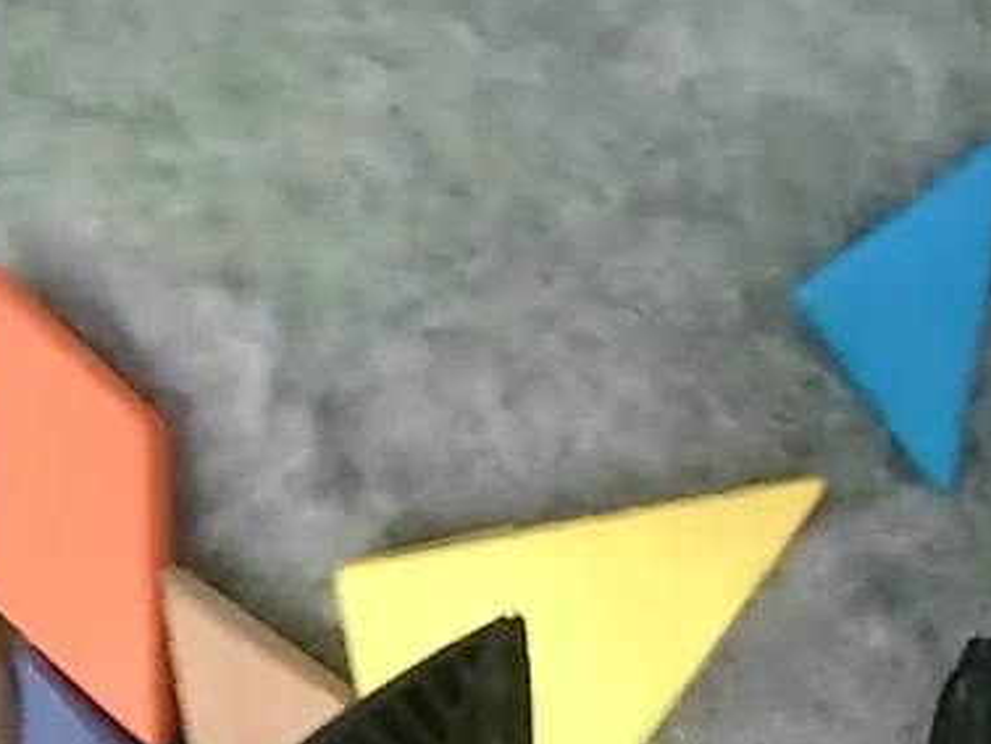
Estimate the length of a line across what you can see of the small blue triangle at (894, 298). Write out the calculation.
Actual span ~ 2.4 cm
Edge pixels: (802, 281), (986, 315)
Span in pixels = sqrt((986 - 802)**2 + (315 - 281)**2) = 187 px
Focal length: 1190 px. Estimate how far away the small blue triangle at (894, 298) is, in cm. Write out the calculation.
Depth = focal length * actual span / span in pixels = 1190 * 2.4 / 187 = 15.3 cm
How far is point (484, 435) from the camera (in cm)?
17.1
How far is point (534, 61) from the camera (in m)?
0.166
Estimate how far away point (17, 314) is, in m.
0.170
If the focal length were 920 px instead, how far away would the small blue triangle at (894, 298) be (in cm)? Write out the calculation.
Depth = focal length * actual span / span in pixels = 920 * 2.4 / 187 = 11.8 cm
